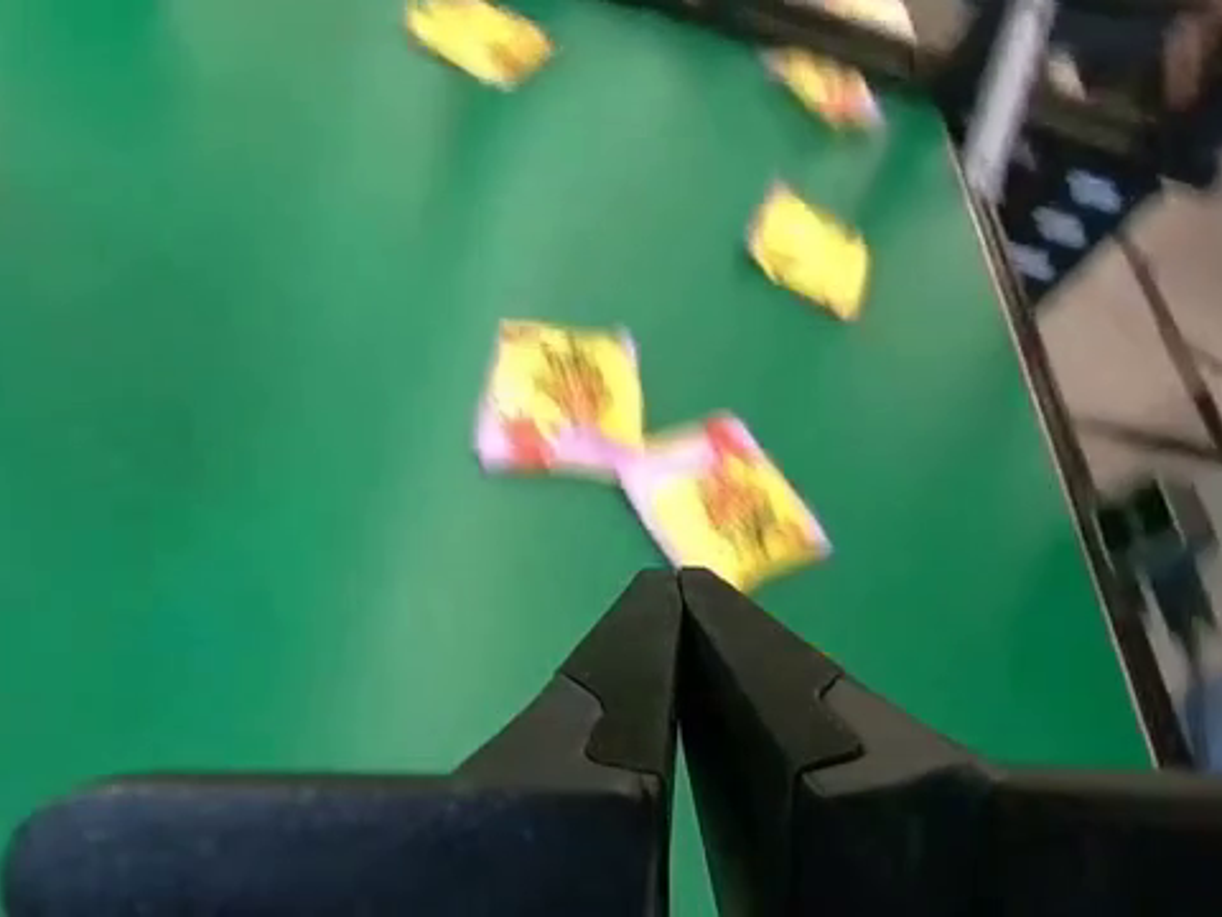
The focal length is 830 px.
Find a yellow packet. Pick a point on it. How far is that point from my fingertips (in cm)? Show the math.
Where the fingertips would meet: at (682, 609), depth ≈ 11.0 cm
Yellow packet: at (808, 250), depth ≈ 51.3 cm
Ahead = object depth - fingertip depth = 51.3 - 11.0 = 40.3 cm
Right of the fingertips ≈ 11.6 cm
Down from the fingertips ≈ -15.2 cm
Straight-line distance = sqrt(ahead^2 + right^2 + down^2) = sqrt(40.3^2 + 11.6^2 + (-15.2)^2) = 44.6 cm
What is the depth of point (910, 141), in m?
0.636
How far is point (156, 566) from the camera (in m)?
0.304
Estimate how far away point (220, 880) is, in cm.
3.6
